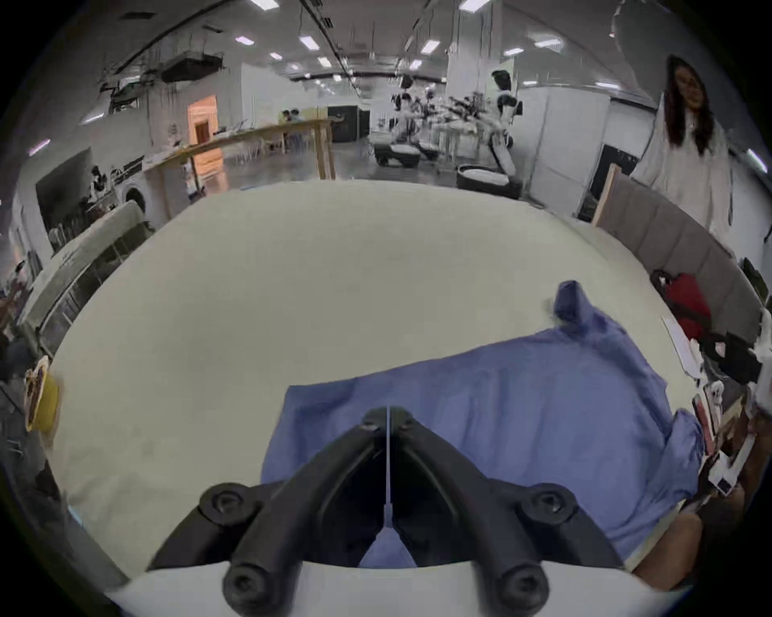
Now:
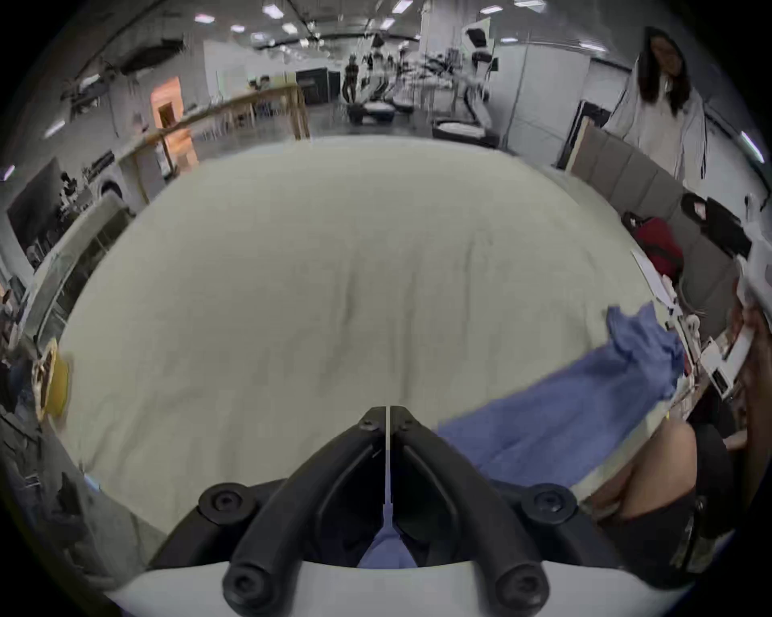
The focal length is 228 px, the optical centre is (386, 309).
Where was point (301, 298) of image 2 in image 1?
[285, 413]
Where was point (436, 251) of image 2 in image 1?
[461, 356]
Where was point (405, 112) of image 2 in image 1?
[430, 156]
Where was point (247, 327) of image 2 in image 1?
[222, 436]
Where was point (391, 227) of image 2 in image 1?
[407, 315]
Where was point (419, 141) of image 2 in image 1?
[444, 192]
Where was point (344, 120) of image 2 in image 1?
[371, 160]
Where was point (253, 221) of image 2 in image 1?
[249, 283]
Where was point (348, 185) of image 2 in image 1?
[362, 247]
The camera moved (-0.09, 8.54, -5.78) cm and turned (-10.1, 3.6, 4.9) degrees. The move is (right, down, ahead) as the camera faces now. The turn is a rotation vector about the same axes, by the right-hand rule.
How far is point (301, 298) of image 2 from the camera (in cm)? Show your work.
In image 1: (285, 413)
Lens distortion: too large to triangulate
Depth ≈ 25.4 cm
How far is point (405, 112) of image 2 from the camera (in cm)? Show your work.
In image 1: (430, 156)
Lens distortion: too large to triangulate
Depth ≈ 330.4 cm
